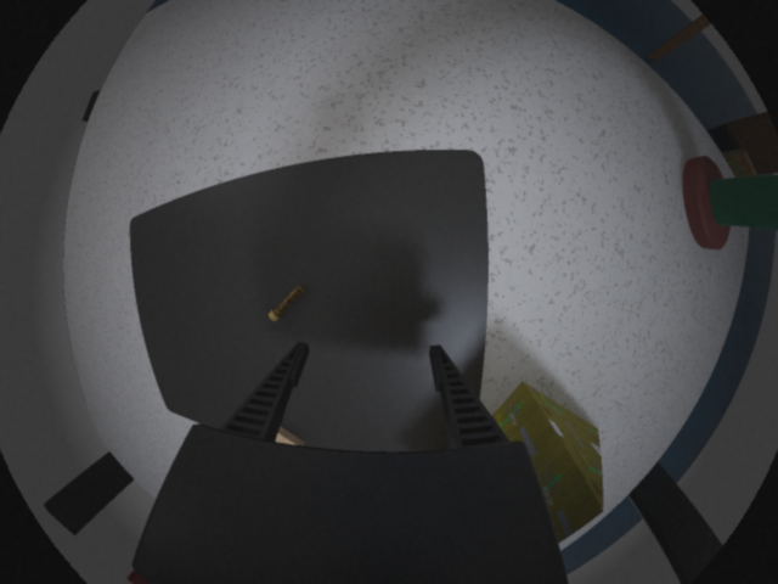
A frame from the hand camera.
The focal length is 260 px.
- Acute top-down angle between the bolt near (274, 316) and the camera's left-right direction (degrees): 41
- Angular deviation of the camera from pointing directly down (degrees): 12
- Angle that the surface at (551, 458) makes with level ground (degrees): 90
